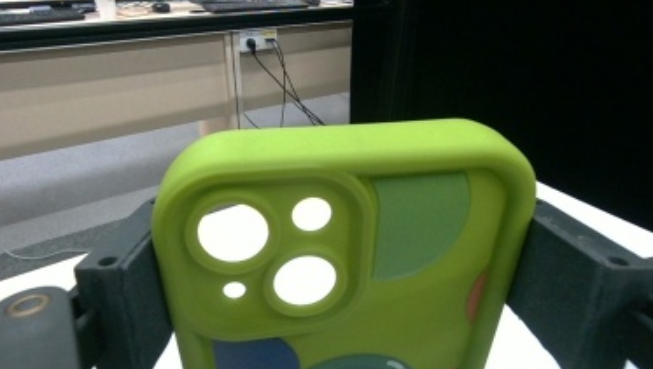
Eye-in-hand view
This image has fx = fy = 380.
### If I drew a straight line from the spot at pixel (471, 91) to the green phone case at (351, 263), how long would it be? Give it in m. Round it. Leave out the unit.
1.30

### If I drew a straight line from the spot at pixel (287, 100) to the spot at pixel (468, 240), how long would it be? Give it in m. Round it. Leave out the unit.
1.77

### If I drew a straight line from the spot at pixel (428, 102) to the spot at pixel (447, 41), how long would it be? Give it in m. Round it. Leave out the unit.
0.23

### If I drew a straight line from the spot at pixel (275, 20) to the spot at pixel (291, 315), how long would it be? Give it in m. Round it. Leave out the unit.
1.18

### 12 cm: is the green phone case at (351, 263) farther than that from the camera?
no

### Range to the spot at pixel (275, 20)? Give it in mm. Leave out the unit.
1134

